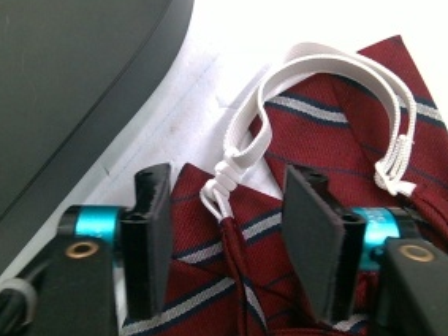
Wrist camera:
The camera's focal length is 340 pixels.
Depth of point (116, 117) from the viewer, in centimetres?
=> Estimated at 11.3 cm.
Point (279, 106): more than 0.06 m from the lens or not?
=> Yes.
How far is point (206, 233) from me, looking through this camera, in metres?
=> The camera is 0.114 m from point (206, 233).
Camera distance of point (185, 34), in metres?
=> I'd estimate 0.130 m.
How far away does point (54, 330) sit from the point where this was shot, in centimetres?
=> About 4.7 cm.
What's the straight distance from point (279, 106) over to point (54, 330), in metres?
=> That's roughly 0.100 m.
